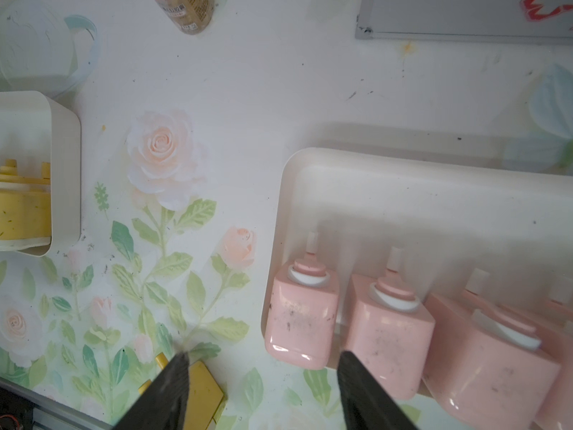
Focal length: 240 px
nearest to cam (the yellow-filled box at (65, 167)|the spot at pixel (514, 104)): spot at pixel (514, 104)
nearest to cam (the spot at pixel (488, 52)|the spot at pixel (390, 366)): spot at pixel (390, 366)
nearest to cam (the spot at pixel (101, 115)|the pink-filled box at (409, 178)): pink-filled box at (409, 178)
